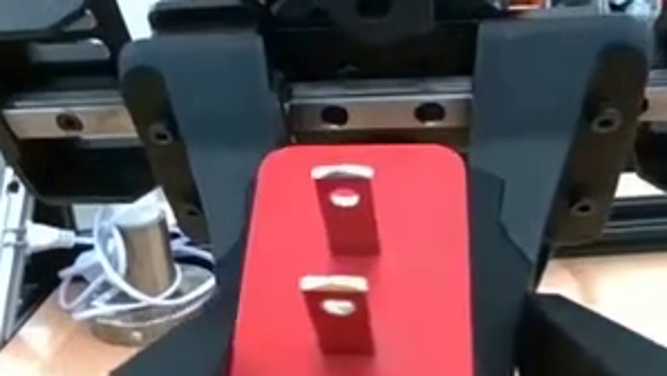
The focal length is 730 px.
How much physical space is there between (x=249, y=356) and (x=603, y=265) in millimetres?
509

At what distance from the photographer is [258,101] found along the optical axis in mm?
137

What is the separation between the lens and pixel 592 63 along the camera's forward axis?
0.433 feet

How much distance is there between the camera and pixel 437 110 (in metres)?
0.15

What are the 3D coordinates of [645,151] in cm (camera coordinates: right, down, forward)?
(7.2, -0.9, 16.9)

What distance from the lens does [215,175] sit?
133 mm

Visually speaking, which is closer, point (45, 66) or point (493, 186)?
point (493, 186)

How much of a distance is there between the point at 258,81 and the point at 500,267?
0.06 metres

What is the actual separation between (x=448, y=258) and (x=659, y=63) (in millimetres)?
91

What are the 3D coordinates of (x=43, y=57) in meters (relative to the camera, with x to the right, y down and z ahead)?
(-0.066, -0.030, 0.164)

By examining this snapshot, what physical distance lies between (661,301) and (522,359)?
1.432 ft

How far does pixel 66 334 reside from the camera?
0.52 metres

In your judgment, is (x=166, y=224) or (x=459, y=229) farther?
(x=166, y=224)

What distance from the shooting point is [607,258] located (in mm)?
553

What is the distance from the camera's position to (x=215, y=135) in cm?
13.5

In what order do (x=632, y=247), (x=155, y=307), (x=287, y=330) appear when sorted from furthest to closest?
(x=632, y=247), (x=155, y=307), (x=287, y=330)

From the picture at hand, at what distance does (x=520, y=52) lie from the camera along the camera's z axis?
0.13 metres

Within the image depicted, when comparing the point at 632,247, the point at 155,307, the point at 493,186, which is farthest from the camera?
the point at 632,247

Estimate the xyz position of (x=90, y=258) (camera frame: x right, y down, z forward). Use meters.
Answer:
(-0.188, 0.055, 0.557)

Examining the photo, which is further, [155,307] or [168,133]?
[155,307]

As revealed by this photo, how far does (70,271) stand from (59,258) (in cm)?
1.9

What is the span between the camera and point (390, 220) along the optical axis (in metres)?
0.09

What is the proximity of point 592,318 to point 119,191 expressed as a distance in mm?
125
